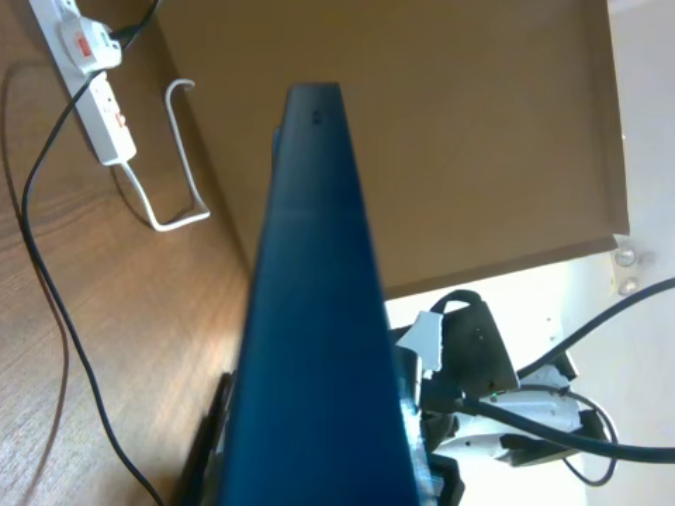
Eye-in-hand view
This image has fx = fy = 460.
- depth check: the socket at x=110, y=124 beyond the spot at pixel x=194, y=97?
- No
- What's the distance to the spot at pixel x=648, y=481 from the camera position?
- 3144 millimeters
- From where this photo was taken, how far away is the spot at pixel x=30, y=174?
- 393 millimeters
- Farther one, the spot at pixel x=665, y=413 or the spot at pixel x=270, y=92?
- The spot at pixel x=665, y=413
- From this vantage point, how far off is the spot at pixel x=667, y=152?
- 2740 millimeters
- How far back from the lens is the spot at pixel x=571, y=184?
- 961 millimeters
